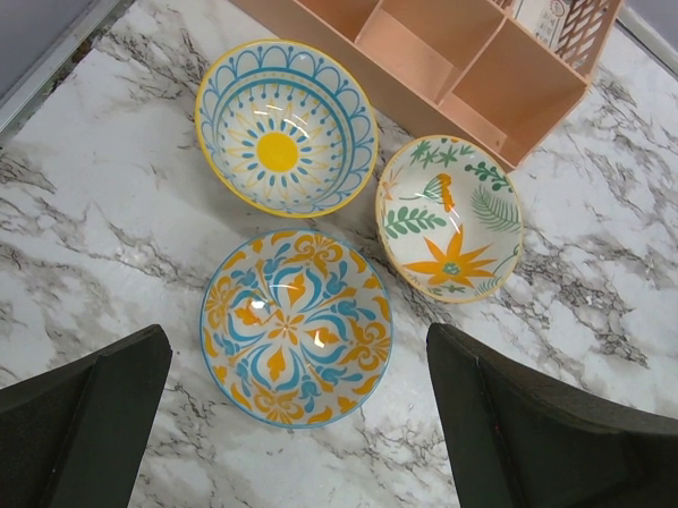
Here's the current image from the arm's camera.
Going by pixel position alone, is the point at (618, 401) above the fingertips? No.
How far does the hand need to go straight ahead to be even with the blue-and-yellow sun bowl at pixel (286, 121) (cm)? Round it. 22 cm.
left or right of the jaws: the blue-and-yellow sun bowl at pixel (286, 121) Left.
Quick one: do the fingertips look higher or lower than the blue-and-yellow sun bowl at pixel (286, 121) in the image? Lower.
